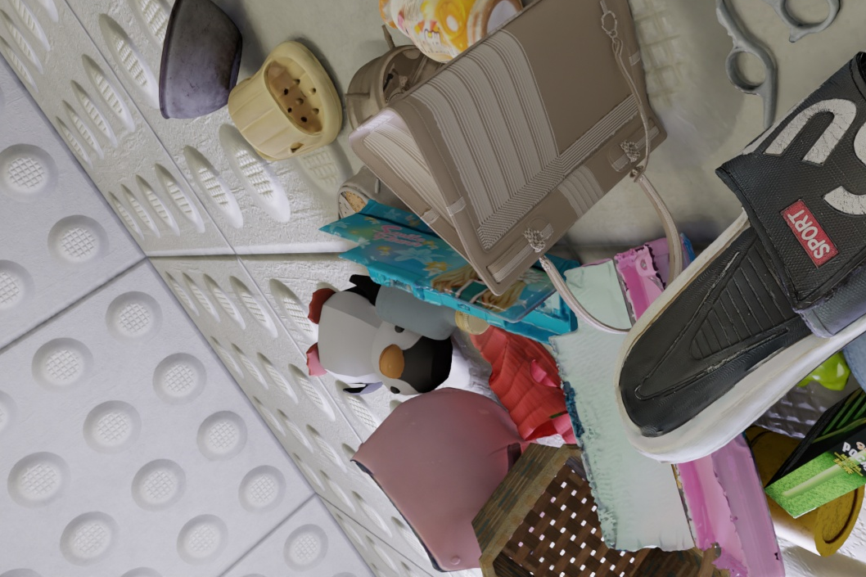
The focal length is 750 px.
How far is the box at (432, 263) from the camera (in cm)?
66.8
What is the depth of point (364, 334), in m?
0.88
